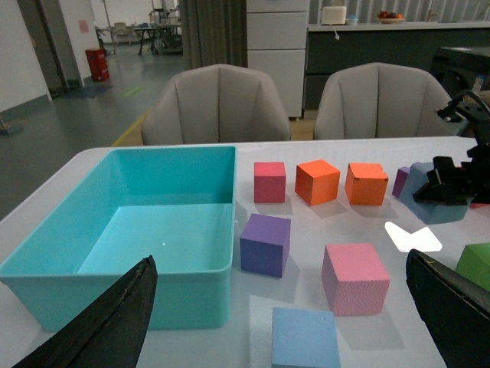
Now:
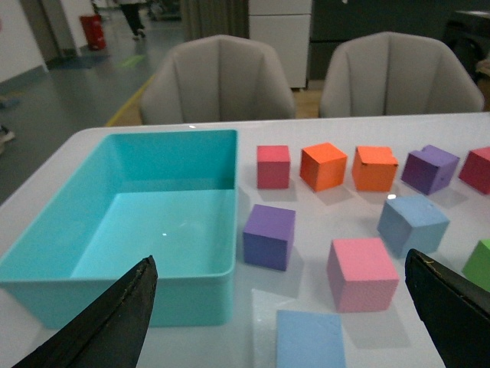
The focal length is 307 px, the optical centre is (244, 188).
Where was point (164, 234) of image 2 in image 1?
[163, 243]
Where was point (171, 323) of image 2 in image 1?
[168, 326]
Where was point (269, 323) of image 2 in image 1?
[266, 327]
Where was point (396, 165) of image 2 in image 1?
[387, 180]
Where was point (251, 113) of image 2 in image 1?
[248, 136]
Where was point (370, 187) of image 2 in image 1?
[362, 201]
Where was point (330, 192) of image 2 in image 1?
[324, 206]
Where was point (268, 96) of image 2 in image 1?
[265, 120]
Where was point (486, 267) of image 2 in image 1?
[474, 271]
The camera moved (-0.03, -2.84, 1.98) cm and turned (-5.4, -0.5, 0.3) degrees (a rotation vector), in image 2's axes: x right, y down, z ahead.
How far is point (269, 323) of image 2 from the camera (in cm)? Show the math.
Match in image 1: (266, 327)
Lens distortion: small
With the camera's turn undone = (266, 327) rotated by (5.4, 0.5, -0.3) degrees = (268, 293)
Parallax in y = 293 - 323 = -30 px
Pixels from centre = 293 - 188 = 105 px
Depth = (focal length * move down - pixels from centre * move ahead) / parallax = (307 * (-2.84) - 105 * 1.98) / (-30) = (-871.88 - 207.9) / (-30) = -1079.78 / (-30) = 36.0 cm
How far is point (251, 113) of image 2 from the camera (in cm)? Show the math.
Match in image 1: (248, 136)
Lens distortion: small
With the camera's turn undone = (248, 136) rotated by (5.4, 0.5, -0.3) degrees = (250, 106)
Parallax in y = 106 - 113 = -7 px, too small to triangulate
Estimated depth ~ 98.2 cm
